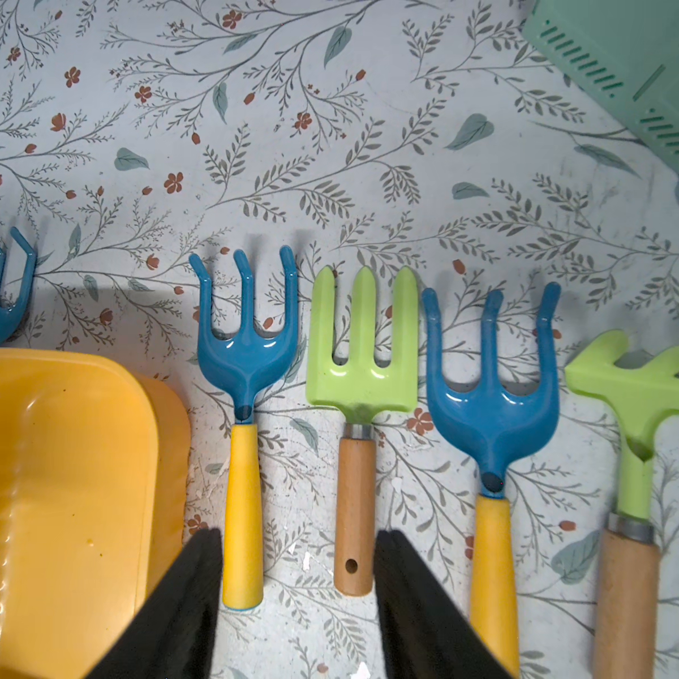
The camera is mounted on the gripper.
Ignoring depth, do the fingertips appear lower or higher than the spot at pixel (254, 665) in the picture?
higher
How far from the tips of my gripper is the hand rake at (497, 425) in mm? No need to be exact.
176 mm
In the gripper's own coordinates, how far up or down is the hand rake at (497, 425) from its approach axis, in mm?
60 mm down
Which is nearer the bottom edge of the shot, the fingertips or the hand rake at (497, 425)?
the fingertips
